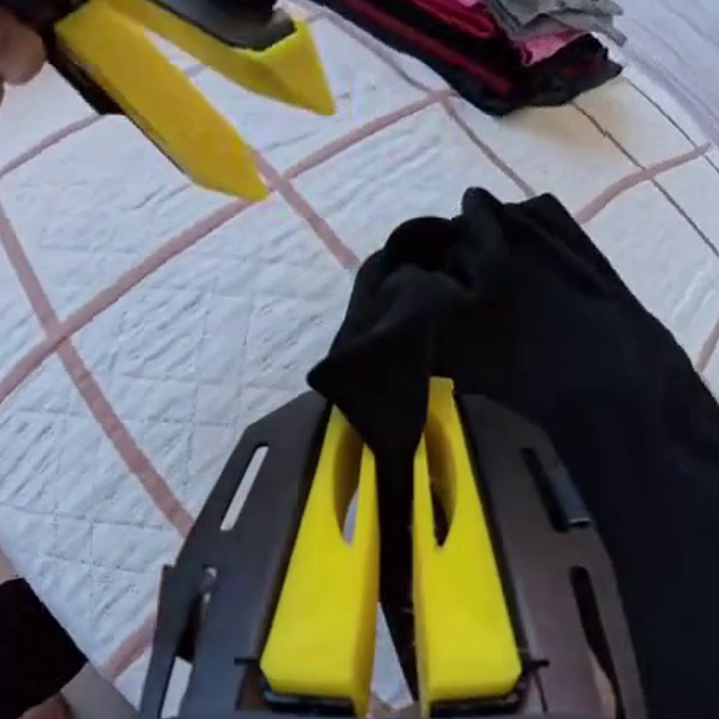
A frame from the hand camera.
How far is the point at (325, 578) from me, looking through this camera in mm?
69 millimeters

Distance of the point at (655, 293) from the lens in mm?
347 millimeters

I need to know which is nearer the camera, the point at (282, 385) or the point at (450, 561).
the point at (450, 561)

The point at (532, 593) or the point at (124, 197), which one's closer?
the point at (532, 593)

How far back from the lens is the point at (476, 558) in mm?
70 millimeters

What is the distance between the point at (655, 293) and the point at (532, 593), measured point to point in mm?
383 millimeters

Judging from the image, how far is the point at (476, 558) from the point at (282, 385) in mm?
206 millimeters

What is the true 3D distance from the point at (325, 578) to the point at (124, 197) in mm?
323 millimeters

